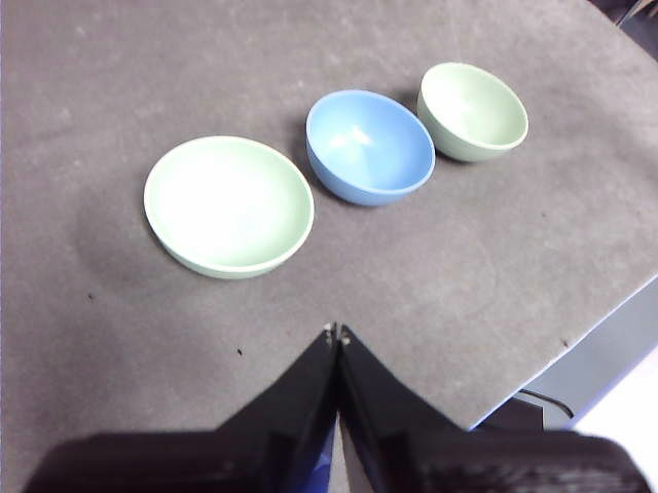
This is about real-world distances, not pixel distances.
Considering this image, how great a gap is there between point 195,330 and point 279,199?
0.462ft

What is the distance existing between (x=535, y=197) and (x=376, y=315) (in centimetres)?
28.2

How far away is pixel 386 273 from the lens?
1.506 ft

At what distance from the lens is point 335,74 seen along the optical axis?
1.957 ft

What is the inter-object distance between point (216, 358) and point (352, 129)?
0.288m

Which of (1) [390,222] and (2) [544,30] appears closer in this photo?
(1) [390,222]

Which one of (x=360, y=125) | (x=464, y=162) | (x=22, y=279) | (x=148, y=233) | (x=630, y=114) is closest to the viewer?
(x=22, y=279)

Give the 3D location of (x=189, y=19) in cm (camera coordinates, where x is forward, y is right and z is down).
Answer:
(57.3, -17.9, -27.9)

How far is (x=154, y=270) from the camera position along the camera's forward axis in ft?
1.305

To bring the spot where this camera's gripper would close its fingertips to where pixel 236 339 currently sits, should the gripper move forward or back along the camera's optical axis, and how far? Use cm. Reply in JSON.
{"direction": "forward", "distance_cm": 25.3}

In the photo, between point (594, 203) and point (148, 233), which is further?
point (594, 203)

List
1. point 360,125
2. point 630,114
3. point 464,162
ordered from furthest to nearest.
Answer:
1. point 630,114
2. point 464,162
3. point 360,125

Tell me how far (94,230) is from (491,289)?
381mm

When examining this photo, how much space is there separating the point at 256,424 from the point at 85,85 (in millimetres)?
504

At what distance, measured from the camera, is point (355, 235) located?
1.555ft

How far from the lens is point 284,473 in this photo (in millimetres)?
66

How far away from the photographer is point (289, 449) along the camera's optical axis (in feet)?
0.226

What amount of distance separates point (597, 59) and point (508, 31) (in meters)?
0.174

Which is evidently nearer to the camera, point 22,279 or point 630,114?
point 22,279

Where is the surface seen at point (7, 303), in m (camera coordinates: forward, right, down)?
(0.352, -0.247, 0.042)

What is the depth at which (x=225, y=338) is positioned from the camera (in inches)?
15.09

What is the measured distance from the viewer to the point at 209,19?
0.583 m

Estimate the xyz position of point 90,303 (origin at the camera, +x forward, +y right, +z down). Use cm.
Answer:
(36.9, -19.3, 4.4)

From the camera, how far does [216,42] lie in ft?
1.849

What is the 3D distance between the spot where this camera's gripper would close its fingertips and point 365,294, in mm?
310

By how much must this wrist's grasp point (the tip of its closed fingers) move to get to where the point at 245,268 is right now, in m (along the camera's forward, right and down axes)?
(0.227, -0.071, -0.010)

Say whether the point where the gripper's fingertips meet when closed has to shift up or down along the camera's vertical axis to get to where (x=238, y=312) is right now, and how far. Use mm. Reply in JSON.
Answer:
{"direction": "down", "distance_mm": 29}
